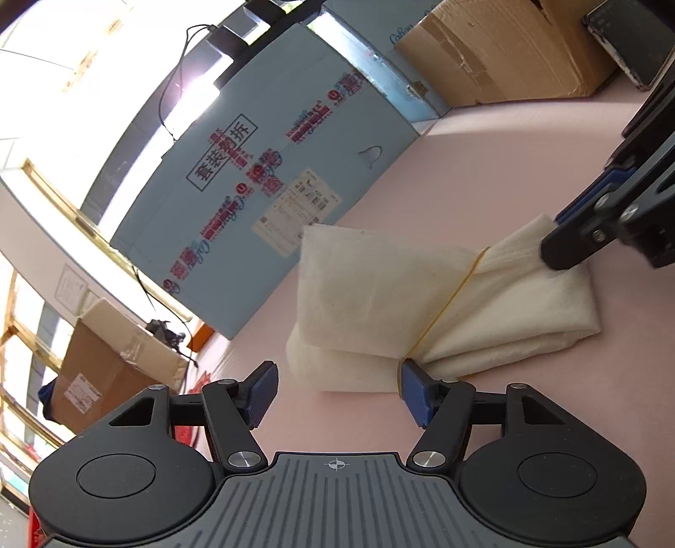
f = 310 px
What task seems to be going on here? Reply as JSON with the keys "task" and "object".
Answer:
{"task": "handling an item on a table with robot grippers", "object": "off-white fabric bundle with a yellow band"}
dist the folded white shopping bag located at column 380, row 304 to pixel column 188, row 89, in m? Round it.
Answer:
3.71
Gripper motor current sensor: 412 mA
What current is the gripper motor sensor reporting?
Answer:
The gripper motor current sensor reads 412 mA.
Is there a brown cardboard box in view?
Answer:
Yes, there is.
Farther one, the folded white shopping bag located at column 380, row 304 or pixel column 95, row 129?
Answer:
pixel column 95, row 129
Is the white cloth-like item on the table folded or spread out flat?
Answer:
Folded
